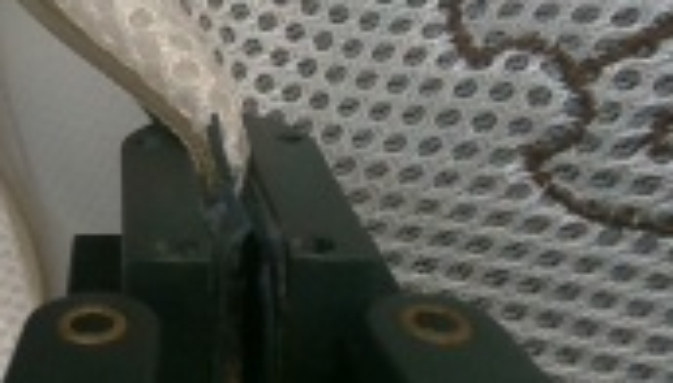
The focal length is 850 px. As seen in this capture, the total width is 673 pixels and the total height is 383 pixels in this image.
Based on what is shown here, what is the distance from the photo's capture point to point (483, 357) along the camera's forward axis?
7.2 cm

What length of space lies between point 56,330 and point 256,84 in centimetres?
9.5

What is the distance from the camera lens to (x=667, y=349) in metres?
0.151

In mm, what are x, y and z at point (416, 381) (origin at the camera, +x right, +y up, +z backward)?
(6, -14, -68)

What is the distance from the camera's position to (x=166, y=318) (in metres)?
0.078

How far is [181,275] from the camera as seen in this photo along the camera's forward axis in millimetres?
78

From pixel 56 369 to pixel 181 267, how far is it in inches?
0.69

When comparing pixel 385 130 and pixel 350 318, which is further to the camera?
pixel 385 130

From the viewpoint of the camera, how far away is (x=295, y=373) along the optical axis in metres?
0.080

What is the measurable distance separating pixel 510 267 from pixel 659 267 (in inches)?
0.85

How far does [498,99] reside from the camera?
0.153 m

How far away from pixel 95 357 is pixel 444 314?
30 mm

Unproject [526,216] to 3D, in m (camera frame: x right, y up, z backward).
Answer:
(0.030, -0.004, -0.153)

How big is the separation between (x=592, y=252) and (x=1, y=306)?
0.130 m

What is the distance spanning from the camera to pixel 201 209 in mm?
87

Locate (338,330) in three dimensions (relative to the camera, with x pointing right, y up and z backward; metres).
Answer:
(0.000, -0.013, -0.080)

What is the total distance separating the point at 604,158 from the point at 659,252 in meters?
0.017

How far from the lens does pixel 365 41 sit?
156 millimetres

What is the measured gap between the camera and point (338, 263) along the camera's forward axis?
8.0 centimetres
